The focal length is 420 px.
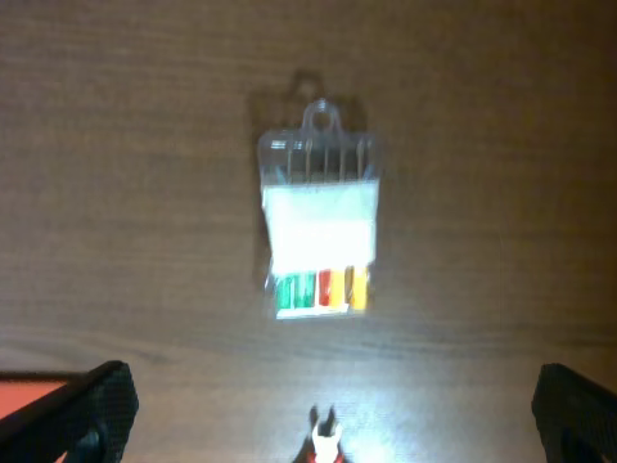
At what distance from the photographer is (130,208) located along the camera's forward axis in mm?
260

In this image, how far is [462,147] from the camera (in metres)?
0.270

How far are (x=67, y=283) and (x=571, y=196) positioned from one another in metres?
0.338

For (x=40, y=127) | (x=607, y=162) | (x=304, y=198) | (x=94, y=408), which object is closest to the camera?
(x=94, y=408)

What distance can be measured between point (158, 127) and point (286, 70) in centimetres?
8.4

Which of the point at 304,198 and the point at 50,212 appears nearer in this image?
the point at 304,198

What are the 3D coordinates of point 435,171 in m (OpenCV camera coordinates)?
(0.084, -0.039, 0.271)

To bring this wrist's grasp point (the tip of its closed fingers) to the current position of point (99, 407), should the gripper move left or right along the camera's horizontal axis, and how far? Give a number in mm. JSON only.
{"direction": "left", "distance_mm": 46}

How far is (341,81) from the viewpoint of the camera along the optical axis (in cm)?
25.8

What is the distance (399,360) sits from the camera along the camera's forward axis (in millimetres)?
290

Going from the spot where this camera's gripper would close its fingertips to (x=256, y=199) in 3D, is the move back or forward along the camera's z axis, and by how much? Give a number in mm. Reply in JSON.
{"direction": "forward", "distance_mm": 170}

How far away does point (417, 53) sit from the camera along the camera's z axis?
10.22 inches

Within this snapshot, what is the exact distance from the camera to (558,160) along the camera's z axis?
277 mm

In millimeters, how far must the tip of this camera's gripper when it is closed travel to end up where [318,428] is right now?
221

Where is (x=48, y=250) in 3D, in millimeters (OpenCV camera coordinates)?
(-157, 11, 260)

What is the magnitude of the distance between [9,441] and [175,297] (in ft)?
0.694

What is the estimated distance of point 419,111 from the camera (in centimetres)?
26.4

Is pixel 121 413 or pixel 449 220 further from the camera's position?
pixel 449 220

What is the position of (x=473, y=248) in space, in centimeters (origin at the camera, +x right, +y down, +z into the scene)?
(11.4, 1.2, 28.1)

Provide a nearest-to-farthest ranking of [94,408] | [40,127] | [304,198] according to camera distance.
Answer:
[94,408], [304,198], [40,127]

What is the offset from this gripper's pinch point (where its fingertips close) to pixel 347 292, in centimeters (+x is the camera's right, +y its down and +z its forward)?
(1.9, 0.3, 15.9)

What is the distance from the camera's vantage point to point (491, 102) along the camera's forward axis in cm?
26.8

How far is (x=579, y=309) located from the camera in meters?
0.295

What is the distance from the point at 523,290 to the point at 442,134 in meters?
0.126

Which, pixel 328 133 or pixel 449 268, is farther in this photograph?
pixel 449 268

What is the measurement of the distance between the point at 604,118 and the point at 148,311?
0.332 meters

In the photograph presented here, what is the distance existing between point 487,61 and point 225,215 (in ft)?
0.644
